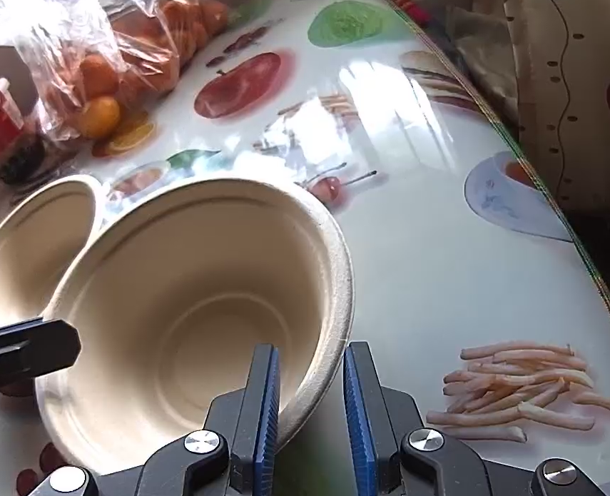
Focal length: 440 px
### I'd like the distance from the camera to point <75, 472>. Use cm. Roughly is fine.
7cm

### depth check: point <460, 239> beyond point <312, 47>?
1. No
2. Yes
1

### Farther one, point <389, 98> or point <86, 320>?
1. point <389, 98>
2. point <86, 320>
1

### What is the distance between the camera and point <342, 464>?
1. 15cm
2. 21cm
1

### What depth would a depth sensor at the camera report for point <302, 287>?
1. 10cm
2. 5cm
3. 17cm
3

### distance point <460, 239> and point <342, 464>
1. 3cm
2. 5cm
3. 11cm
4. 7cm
3

